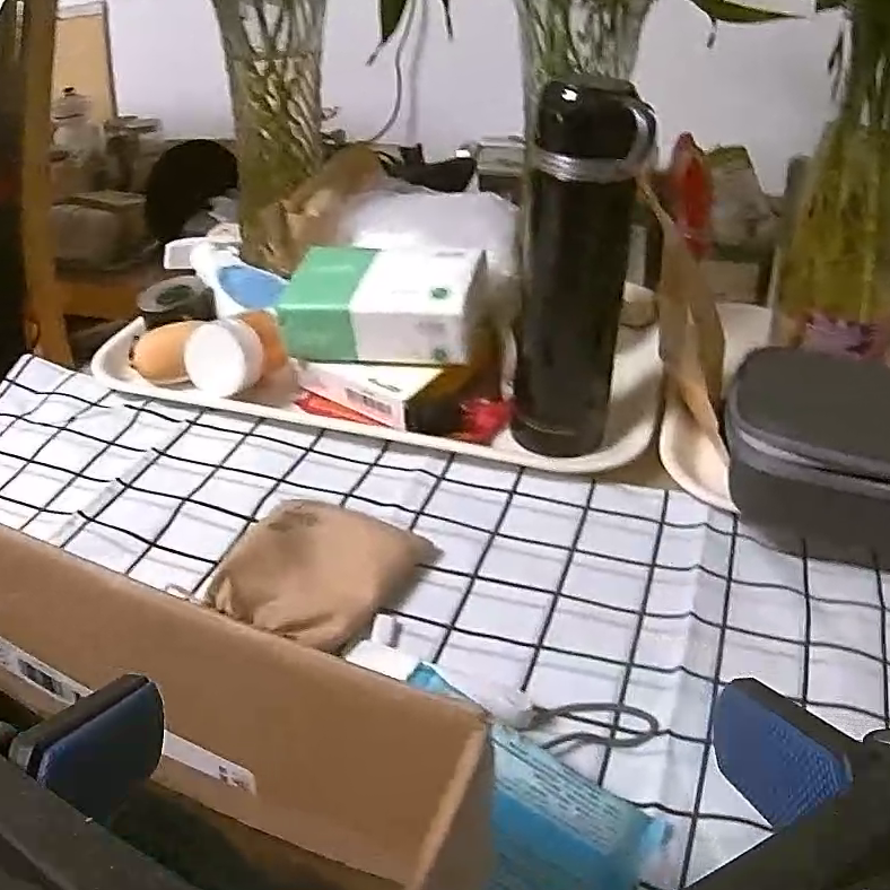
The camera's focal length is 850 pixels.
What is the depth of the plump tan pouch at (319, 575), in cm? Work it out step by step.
True span ≈ 9.8 cm
Opposite edges: (235, 543), (398, 605)
Apparent span = sqrt((398 - 235)^2 + (605 - 543)^2) = 174 px
Depth = focal length * true span / apparent span = 850 * 9.8 / 174 = 47.9 cm
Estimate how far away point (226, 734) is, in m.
0.225
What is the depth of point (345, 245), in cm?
66.8
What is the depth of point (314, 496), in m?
0.526
